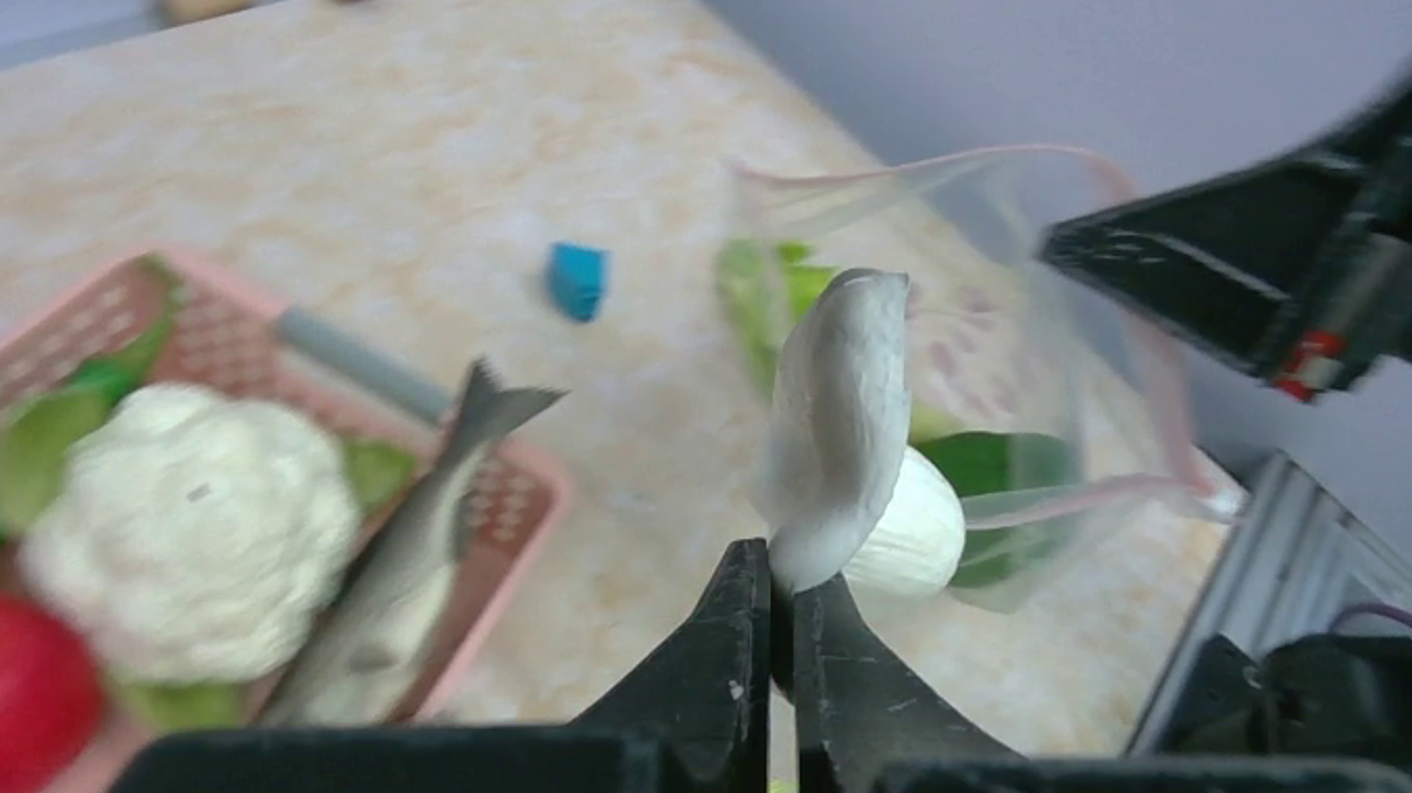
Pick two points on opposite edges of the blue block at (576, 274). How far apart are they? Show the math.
Physical size: about 4.2 cm
Endpoints: (571, 317), (581, 245)
Size in pixels = sqrt((581 - 571)^2 + (317 - 245)^2) = 73 px
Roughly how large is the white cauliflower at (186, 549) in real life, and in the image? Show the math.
Physical size: about 11.2 cm
Endpoints: (120, 676), (265, 402)
Size in pixels = sqrt((265 - 120)^2 + (676 - 402)^2) = 310 px
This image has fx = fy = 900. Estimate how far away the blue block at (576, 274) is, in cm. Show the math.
Distance from the camera = focal length * physical size / size in pixels = 900 * 4.2 / 73 = 51.8 cm
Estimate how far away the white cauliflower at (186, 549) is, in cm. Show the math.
Distance from the camera = focal length * physical size / size in pixels = 900 * 11.2 / 310 = 32.5 cm
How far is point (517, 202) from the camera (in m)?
0.56
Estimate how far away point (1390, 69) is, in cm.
55.2
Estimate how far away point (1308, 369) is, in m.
0.26
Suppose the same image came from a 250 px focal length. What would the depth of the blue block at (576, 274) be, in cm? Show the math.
Distance from the camera = focal length * physical size / size in pixels = 250 * 4.2 / 73 = 14.4 cm
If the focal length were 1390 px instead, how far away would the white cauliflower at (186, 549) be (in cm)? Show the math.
Distance from the camera = focal length * physical size / size in pixels = 1390 * 11.2 / 310 = 50.2 cm
